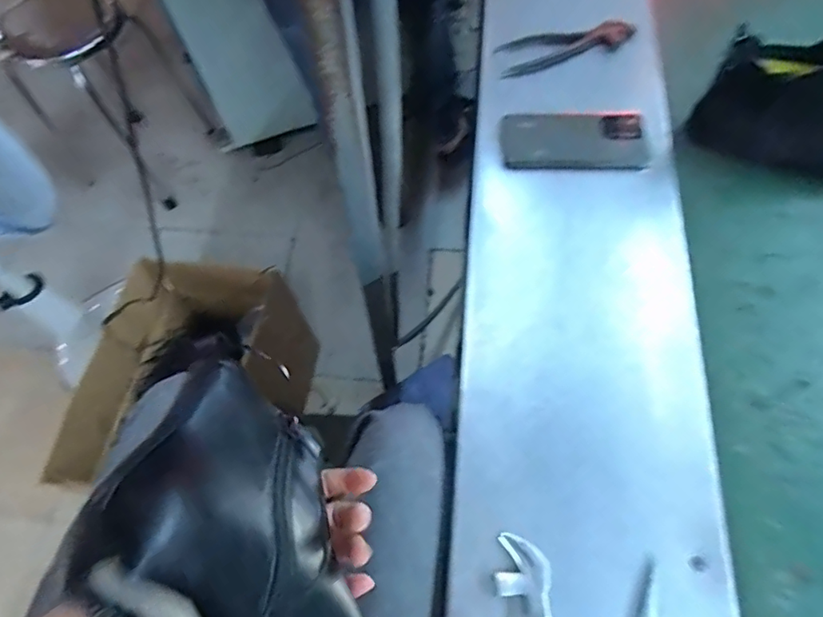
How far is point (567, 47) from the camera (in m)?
0.698
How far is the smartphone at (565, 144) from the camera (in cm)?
62.8
